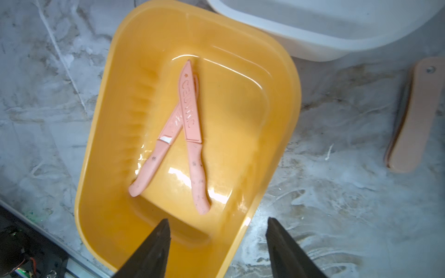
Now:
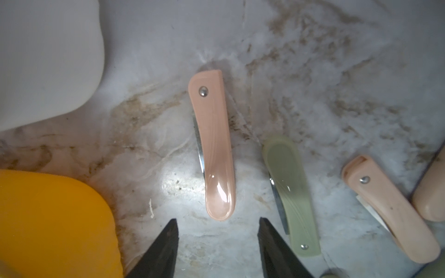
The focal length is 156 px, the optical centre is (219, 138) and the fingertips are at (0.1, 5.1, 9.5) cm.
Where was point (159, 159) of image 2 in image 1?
[357, 113]
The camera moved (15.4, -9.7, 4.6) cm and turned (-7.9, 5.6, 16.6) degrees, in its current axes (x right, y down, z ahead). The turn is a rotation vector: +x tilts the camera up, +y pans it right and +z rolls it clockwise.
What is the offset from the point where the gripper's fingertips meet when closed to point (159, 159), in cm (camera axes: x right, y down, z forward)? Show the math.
Same point in image 1: (357, 113)
Lens distortion: small
With the camera's turn undone = (357, 113) rotated by (7.9, -5.6, -16.6) degrees = (323, 58)
Disparity in x = 323 - 159 = 164 px
Pixels from centre = 323 - 219 = 104 px
Depth = (focal length * move right - pixels from centre * move ahead) / disparity = (156 * 15.4 - 104 * 4.6) / 164 = (2402.4 - 478.4) / 164 = 1924 / 164 = 11.7 cm
Right of the camera = (x - centre x) * depth / focal length = (159 - 219) * 11.7 / 156 = -4.5 cm
Down from the camera = (y - centre y) * depth / focal length = (159 - 138) * 11.7 / 156 = 1.6 cm
Offset = (right, down, depth) - fingertips = (-4.5, 1.6, 11.7) - (0.1, 5.1, 9.5) = (-4.6, -3.5, 2.2) cm
Between the fingers? no
